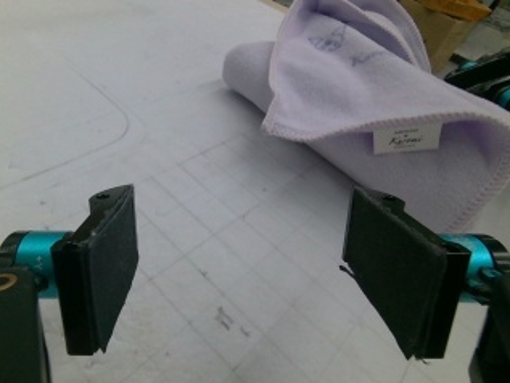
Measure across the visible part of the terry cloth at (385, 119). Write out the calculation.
Real size ~ 17.5 cm
Opposite edges: (284, 20), (478, 210)
Apparent size = sqrt((478 - 284)**2 + (210 - 20)**2) = 272 px
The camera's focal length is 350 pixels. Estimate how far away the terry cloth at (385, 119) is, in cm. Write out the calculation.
Distance = focal length * real size / apparent size = 350 * 17.5 / 272 = 22.5 cm
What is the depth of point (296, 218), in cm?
18.9
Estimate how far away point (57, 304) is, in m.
0.128
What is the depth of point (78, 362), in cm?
11.7
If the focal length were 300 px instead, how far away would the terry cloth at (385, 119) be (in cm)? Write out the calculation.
Distance = focal length * real size / apparent size = 300 * 17.5 / 272 = 19.3 cm
